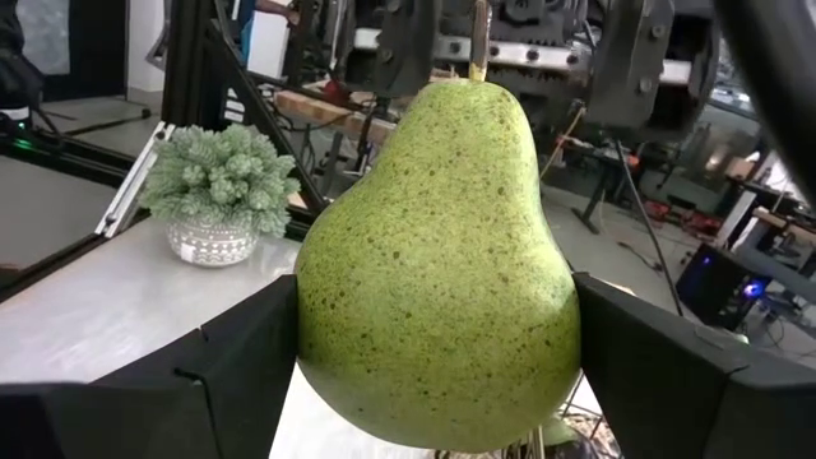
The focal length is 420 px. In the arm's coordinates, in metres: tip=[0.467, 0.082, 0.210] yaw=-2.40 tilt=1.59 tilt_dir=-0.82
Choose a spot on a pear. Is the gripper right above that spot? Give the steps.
Pear: pixel (439, 260)
Going straight down, the gripper lands at: (444, 296)
Gap right in the picture ~ -0.008 m
Gap up in the picture ~ -0.017 m, ignoring height (the point only appears above the landing spot because of the viewpoint)
Picture right, in the arm's axes = (cos(yaw), sin(yaw)) = (cos(-2.40), sin(-2.40)) = (-0.737, -0.675)
Picture up, in the arm's axes = (-sin(yaw), cos(yaw)) = (0.675, -0.737)
Move = gap right * picture right + gap up * picture up = -0.008 * (-0.737, -0.675) + (-0.017) * (0.675, -0.737) = (-0.006, 0.018) m
Goal = tip + move = (0.467, 0.082) + (-0.006, 0.018) = (0.461, 0.100) m
Distance to move = sqrt((-0.006)**2 + 0.018**2) = 0.019 m
Lined up (within 0.02 m)? 0.019 < 0.02, so yes
